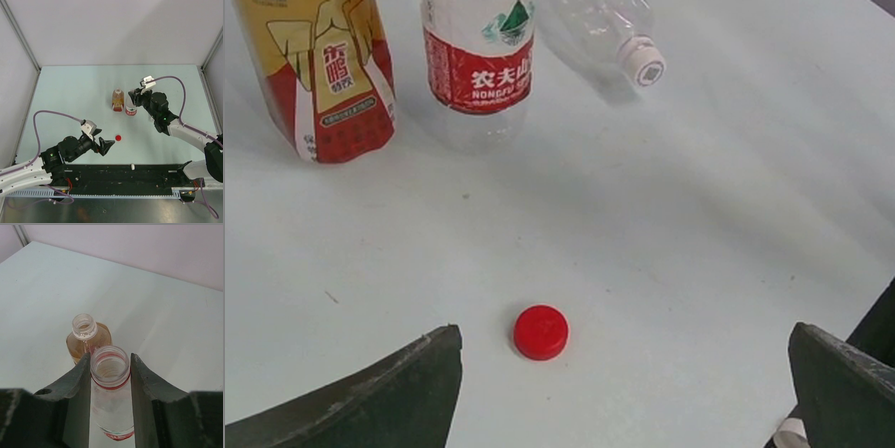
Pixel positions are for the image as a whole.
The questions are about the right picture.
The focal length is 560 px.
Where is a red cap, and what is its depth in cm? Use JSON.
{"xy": [539, 332], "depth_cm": 32.5}
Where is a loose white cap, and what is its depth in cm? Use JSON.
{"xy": [792, 439], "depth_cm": 33.3}
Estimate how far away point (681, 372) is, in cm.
34.3
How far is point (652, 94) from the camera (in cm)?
46.3
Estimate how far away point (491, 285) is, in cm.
34.3
